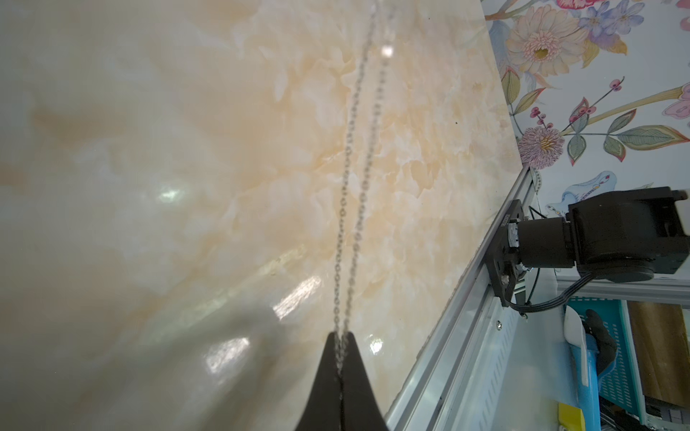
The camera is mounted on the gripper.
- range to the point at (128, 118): 8.2cm
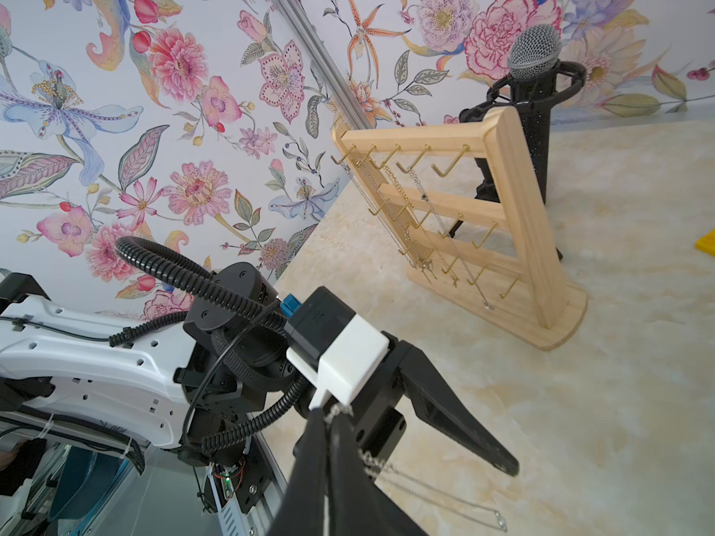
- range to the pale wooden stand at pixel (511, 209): 26.2cm
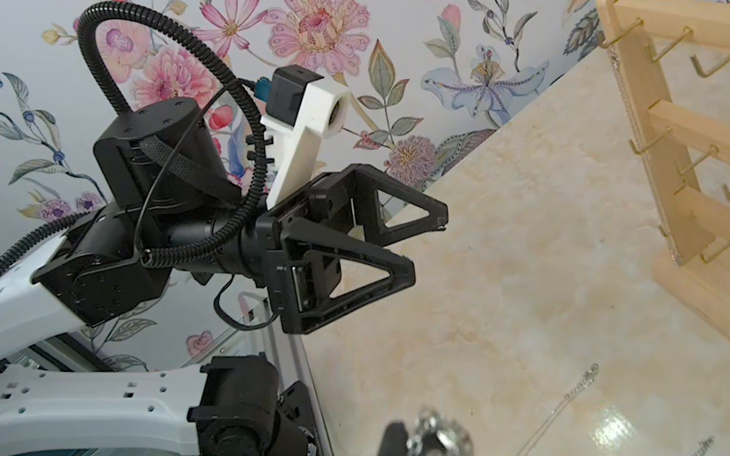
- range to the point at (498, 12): 76.6cm
